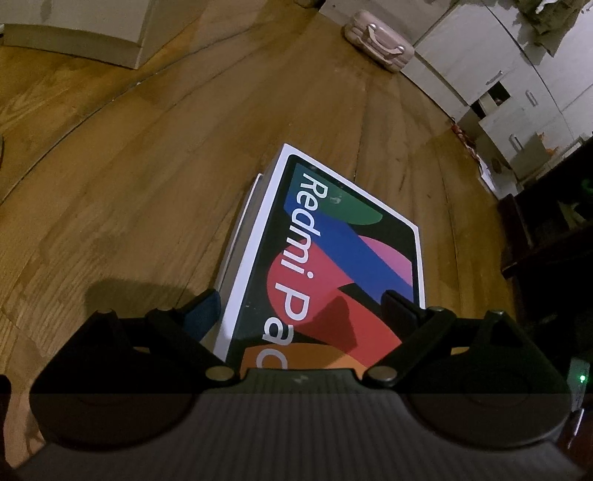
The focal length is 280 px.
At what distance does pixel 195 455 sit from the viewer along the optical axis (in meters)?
0.038

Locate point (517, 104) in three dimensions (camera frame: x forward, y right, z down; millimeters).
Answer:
(742, 855, -546)

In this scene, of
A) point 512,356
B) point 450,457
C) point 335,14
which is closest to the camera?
point 450,457

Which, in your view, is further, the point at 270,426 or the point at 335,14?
the point at 335,14

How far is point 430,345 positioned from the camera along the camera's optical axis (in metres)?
0.078

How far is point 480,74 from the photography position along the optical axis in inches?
32.72

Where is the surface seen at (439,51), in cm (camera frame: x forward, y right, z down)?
(81.9, 55.9, -77.1)

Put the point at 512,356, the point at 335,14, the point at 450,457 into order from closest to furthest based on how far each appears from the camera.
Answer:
the point at 450,457 → the point at 512,356 → the point at 335,14

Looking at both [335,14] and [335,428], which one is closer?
[335,428]

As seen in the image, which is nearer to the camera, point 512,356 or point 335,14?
point 512,356

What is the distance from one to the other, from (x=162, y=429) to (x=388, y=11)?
4.074ft

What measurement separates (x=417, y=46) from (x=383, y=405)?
1214mm

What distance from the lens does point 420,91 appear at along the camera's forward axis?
3.158 ft

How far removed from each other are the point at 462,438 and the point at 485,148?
4.693ft

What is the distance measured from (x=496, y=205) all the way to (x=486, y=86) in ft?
1.785

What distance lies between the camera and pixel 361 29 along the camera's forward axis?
72.1cm

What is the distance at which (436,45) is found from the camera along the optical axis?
2.643ft

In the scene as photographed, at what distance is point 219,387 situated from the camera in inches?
2.47

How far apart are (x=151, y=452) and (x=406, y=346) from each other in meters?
0.077

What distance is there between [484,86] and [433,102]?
269 mm

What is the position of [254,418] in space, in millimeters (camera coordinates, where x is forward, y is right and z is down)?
(51, -10, 38)

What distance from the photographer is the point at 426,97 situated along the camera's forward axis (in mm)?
969

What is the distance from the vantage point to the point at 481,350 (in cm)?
6.6
